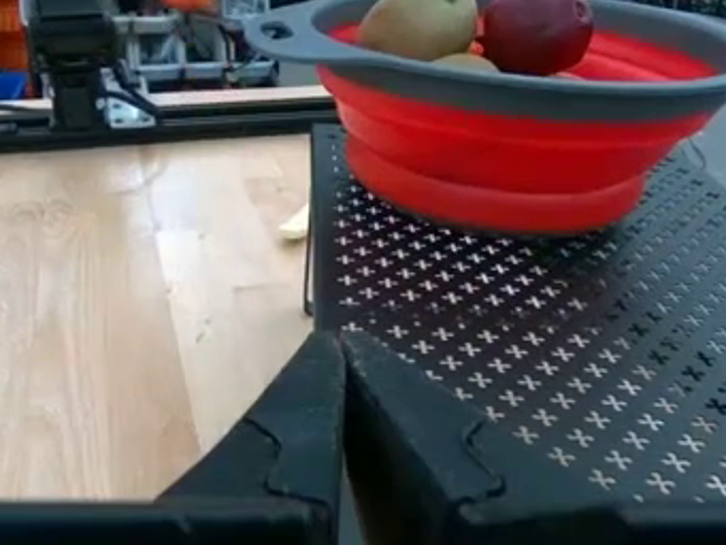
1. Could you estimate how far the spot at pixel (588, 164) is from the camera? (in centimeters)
27.4 cm.
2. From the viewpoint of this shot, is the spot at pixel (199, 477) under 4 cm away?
No.
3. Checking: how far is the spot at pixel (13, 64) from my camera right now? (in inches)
98.5 in.
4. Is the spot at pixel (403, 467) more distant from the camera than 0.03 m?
Yes.
